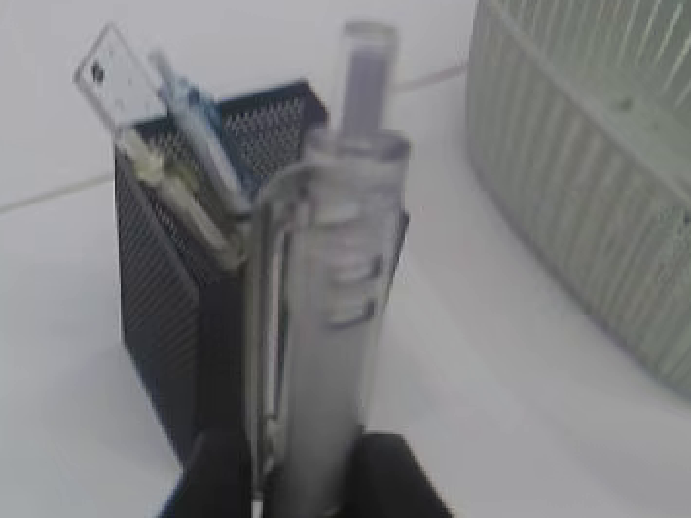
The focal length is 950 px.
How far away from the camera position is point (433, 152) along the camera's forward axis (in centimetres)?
47.9

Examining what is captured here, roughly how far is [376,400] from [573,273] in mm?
103

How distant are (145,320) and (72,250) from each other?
0.092 meters

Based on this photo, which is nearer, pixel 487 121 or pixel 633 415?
pixel 633 415

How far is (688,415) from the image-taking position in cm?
39.6

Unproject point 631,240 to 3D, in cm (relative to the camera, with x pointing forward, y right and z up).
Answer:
(36.8, 10.7, 0.7)

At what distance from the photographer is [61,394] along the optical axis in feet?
1.184

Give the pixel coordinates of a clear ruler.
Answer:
(113,86)

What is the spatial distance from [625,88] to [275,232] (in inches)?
17.80

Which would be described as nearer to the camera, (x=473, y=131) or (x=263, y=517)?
(x=263, y=517)

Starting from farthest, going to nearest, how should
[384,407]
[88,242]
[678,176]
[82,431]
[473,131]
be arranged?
1. [678,176]
2. [473,131]
3. [88,242]
4. [384,407]
5. [82,431]

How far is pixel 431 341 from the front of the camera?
40.3 cm

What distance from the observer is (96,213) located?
1.387ft

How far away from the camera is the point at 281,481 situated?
0.107 metres

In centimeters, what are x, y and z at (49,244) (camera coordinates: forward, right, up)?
(40.8, -12.8, 0.6)

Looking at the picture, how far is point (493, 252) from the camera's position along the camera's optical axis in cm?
44.1

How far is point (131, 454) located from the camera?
34.9 cm

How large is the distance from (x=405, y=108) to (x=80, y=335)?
0.693 feet
